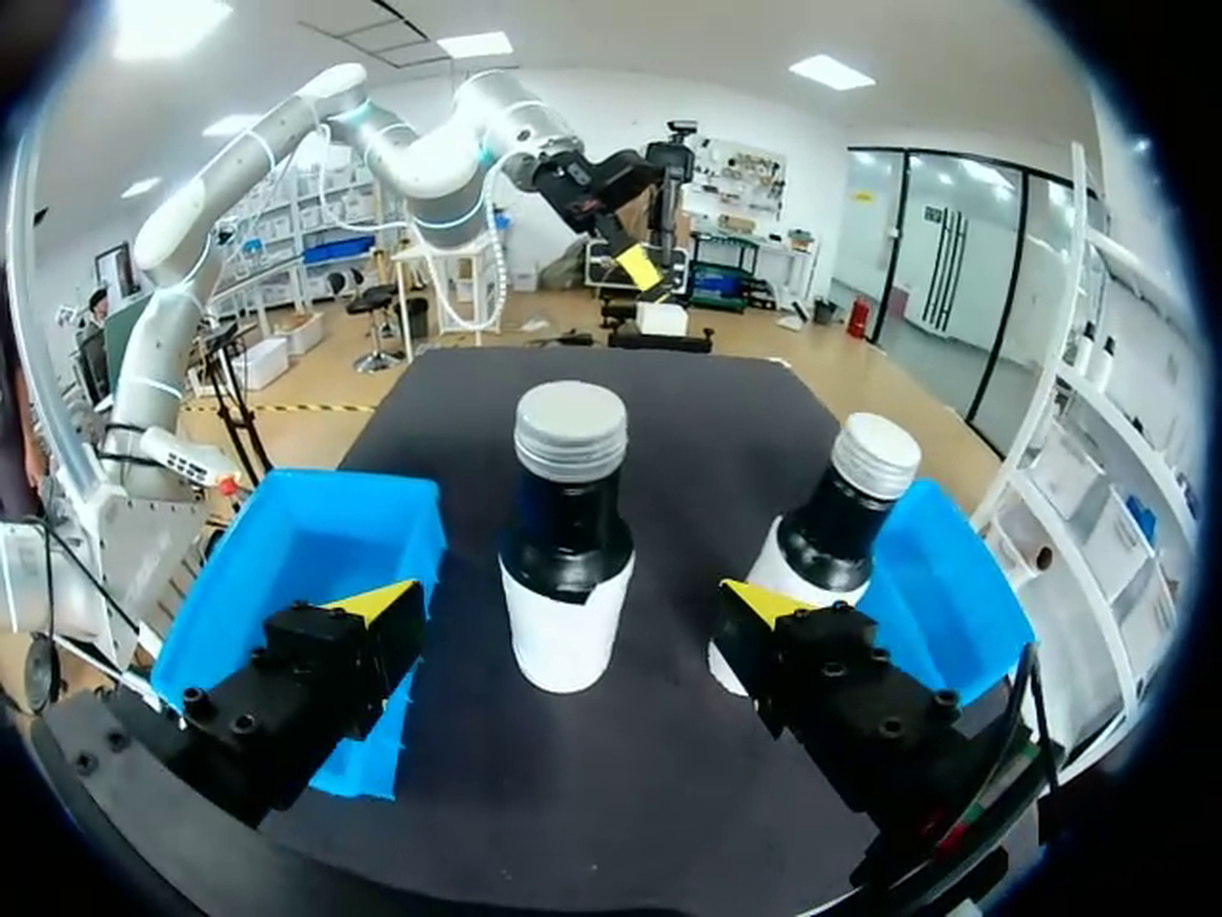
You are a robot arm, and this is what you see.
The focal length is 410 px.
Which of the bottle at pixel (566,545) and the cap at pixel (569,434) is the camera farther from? It's the bottle.
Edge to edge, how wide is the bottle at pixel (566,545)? Maybe 2.1 in.
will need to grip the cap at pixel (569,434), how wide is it I'd say 1.5 in.
